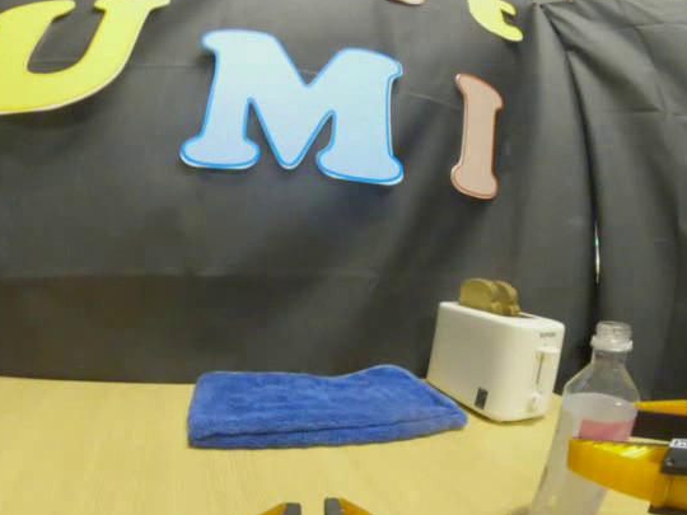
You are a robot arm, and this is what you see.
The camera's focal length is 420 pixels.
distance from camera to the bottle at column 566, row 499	0.225 m
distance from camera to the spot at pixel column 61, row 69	0.469 m
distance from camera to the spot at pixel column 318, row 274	0.665 m
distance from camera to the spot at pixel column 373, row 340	0.704 m
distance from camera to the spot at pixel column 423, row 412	0.498 m
